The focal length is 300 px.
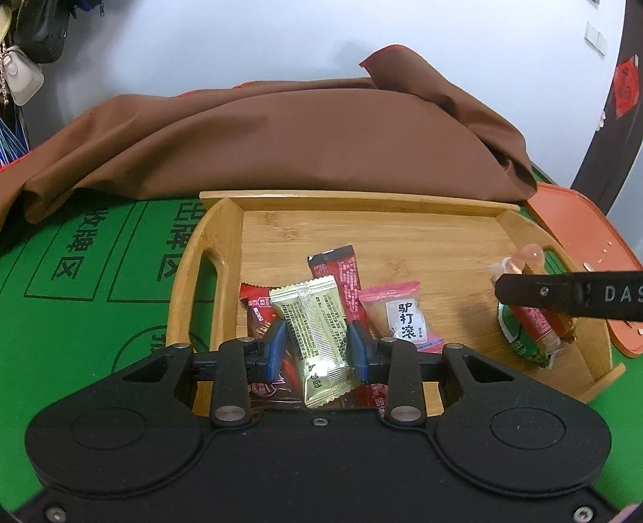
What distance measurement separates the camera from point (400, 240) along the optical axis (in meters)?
0.27

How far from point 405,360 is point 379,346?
0.02 meters

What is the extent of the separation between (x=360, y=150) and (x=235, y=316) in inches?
9.11

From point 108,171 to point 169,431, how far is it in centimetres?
29.4

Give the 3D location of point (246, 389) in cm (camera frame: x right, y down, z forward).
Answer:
(-1.9, 3.5, 7.0)

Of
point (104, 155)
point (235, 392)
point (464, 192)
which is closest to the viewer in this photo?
point (235, 392)

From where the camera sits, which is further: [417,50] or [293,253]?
[417,50]

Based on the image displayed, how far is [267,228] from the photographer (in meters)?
0.26

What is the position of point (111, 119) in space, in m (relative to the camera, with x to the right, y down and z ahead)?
(-0.253, -0.162, 0.273)

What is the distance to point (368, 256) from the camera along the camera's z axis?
25.1cm

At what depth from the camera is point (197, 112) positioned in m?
0.28

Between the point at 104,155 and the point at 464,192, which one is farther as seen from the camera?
the point at 464,192

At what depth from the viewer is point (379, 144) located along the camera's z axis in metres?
0.34

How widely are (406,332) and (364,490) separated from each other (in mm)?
140

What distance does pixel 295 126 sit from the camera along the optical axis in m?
0.30

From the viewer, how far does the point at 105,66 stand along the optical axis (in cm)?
55.1

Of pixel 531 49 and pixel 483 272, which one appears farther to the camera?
pixel 531 49

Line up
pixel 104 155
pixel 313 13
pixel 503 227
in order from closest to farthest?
pixel 104 155, pixel 503 227, pixel 313 13

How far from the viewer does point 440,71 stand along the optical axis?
27.92 inches

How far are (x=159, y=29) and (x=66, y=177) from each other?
0.61 m

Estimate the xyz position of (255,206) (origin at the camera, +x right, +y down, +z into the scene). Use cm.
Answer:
(-6.1, -4.4, 27.6)

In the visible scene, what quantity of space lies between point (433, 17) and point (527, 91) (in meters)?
0.45

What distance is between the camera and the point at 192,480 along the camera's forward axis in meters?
0.04
